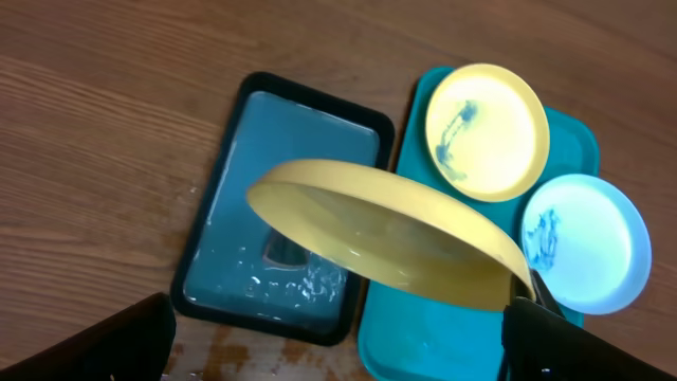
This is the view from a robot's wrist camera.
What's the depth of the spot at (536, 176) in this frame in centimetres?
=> 46.9 cm
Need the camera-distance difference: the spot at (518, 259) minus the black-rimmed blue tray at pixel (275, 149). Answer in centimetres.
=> -24.0 cm
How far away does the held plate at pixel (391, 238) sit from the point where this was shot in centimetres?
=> 25.1 cm
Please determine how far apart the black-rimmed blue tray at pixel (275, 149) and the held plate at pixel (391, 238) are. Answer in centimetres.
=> 21.3 cm
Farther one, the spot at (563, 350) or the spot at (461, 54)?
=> the spot at (461, 54)
